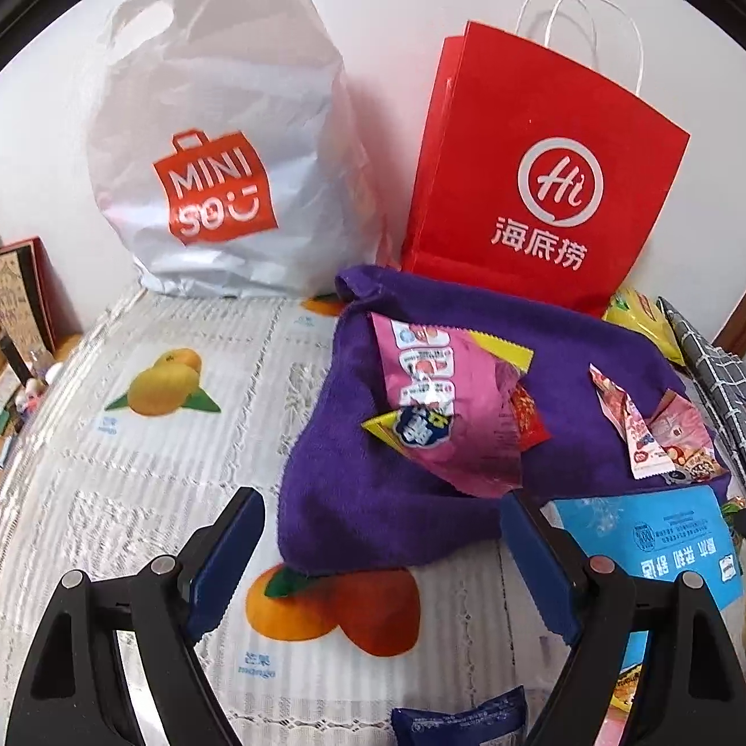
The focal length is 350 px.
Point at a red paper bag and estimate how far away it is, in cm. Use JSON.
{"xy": [546, 169], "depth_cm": 22.5}
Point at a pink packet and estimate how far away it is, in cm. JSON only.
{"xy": [457, 426], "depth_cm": 16.4}
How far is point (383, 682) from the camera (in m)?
0.12
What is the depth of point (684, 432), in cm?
20.4
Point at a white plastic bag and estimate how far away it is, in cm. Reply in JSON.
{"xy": [230, 164], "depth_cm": 19.1}
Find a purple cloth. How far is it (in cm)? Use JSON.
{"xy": [358, 506], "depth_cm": 14.4}
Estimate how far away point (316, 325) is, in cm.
27.4
